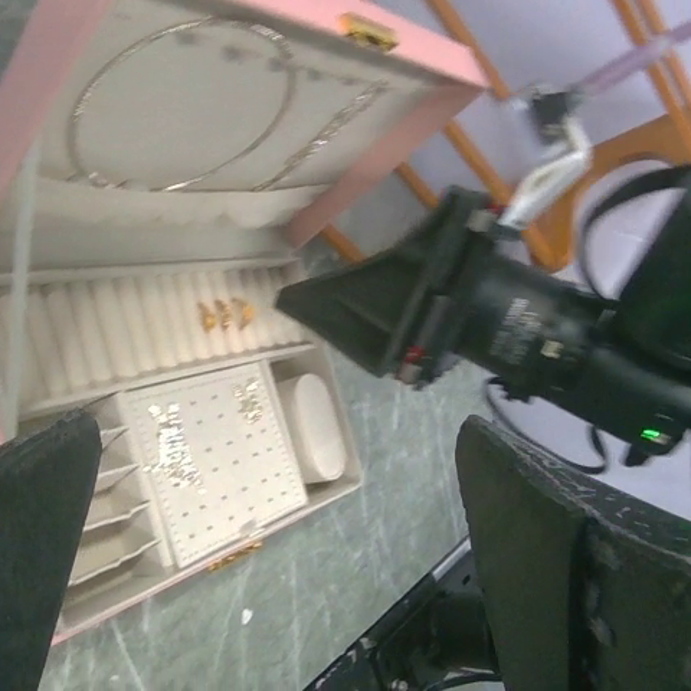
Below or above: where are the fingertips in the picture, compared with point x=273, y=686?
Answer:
Above.
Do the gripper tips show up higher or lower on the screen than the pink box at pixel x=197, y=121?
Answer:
Lower.
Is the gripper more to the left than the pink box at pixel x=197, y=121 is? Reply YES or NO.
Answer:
NO.
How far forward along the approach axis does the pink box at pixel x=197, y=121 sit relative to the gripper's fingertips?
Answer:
About 17.9 cm.
